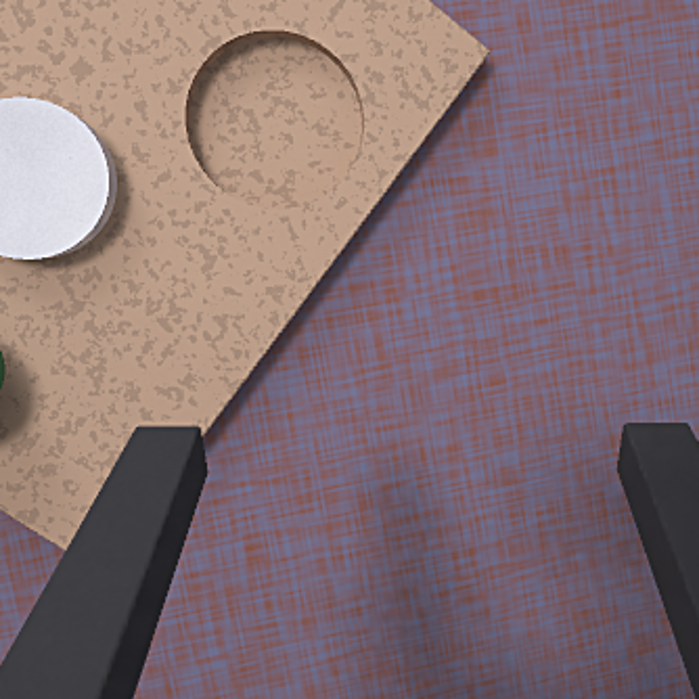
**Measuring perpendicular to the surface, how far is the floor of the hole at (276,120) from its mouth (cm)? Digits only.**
0.8

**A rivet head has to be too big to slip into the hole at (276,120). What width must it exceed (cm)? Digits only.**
4.8

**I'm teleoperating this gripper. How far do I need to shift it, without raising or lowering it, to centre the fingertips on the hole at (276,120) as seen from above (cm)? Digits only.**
6.6

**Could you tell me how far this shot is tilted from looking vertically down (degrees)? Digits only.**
9

